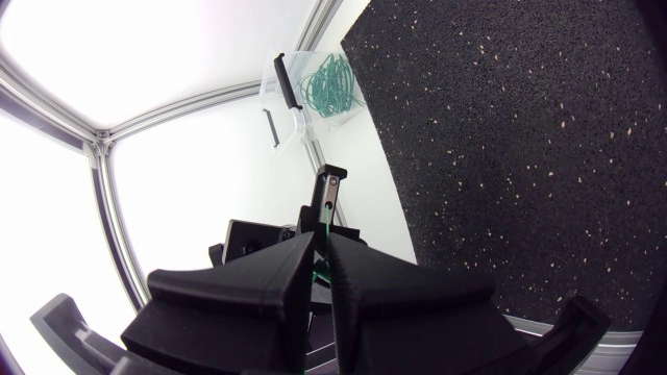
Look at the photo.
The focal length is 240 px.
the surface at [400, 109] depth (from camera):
384 mm
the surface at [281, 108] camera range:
800 mm
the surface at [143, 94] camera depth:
512 mm
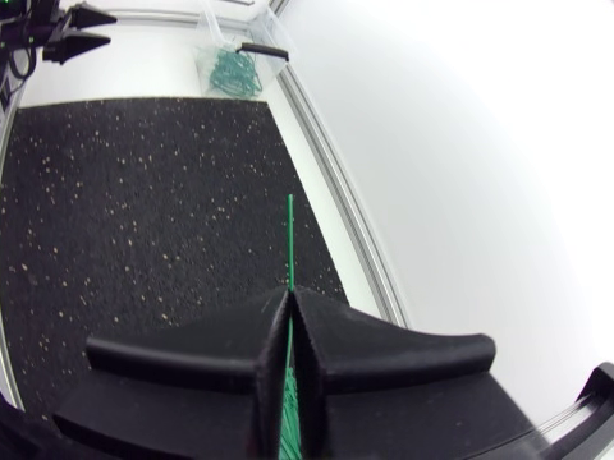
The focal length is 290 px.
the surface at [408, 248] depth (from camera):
573 mm
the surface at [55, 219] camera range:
316 mm
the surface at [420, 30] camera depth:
437 mm
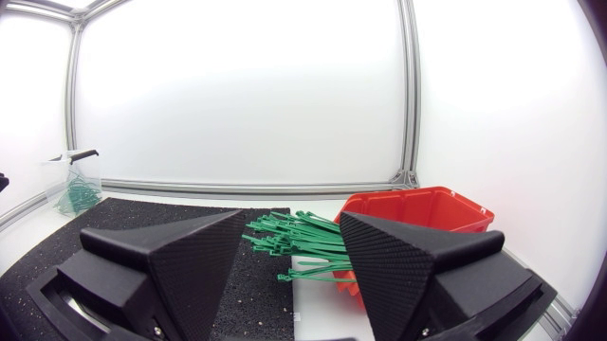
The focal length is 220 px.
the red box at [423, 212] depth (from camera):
329 mm
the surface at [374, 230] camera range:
76 mm
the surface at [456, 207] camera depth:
276 mm
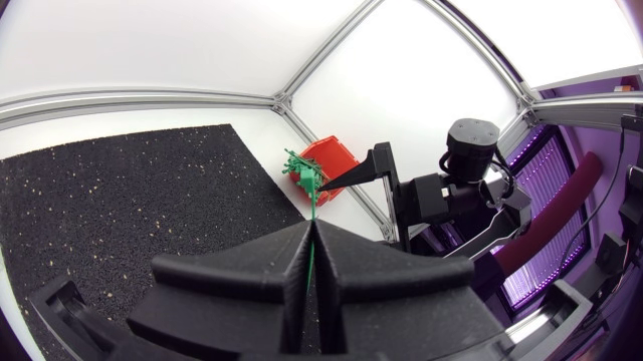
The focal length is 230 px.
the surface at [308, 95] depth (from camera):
900 mm
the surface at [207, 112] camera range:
573 mm
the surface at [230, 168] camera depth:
478 mm
